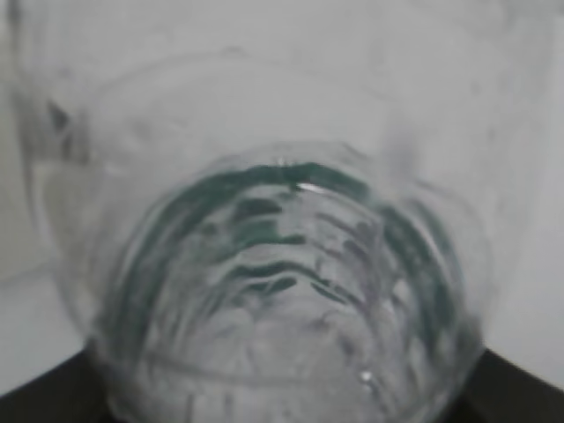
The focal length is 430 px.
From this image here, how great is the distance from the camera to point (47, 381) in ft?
0.231

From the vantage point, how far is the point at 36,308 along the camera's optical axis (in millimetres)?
223

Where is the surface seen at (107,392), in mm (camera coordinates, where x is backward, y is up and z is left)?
(-67, -30, 27)

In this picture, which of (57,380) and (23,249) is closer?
(57,380)

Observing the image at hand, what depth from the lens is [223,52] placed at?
0.316 m

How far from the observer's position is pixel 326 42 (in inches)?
12.85

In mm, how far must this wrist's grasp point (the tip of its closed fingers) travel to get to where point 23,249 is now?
198

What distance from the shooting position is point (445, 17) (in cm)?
34.6

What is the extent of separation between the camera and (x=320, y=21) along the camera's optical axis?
337 millimetres

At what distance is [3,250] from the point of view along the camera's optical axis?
0.251 meters

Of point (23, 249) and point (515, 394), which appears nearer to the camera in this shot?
point (515, 394)

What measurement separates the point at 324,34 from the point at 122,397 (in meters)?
0.309

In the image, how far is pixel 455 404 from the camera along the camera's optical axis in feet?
0.203

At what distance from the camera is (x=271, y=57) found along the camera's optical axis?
0.317 meters

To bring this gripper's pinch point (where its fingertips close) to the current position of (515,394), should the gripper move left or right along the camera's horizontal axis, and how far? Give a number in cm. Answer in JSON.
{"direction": "right", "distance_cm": 3.5}

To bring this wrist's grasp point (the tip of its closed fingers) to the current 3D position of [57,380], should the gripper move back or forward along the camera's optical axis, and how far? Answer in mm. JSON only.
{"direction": "back", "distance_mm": 51}

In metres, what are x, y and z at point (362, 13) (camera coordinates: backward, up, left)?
(-0.342, 0.143, -0.062)

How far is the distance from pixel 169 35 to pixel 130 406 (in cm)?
30.8

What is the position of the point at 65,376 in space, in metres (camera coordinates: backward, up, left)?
(-0.071, -0.030, 0.036)

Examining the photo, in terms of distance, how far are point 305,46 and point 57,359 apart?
255 millimetres

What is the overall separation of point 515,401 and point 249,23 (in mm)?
325

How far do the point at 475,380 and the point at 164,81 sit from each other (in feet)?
0.887

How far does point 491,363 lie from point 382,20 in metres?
0.316
